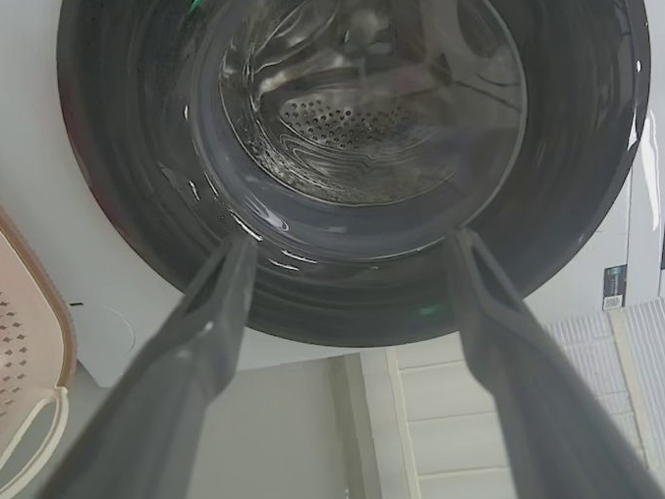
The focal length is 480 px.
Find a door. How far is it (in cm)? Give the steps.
Location: (118, 69)
Opposite edges: (63, 110), (645, 110)
Size in pixels = 645 - 63 = 582 px
Real size ~ 49.1 cm
Distance from the camera = focal length * real size / size in pixels = 480 * 49.1 / 582 = 40.5 cm
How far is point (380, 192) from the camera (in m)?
0.523
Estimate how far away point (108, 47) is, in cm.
38.0
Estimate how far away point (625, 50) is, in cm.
37.6
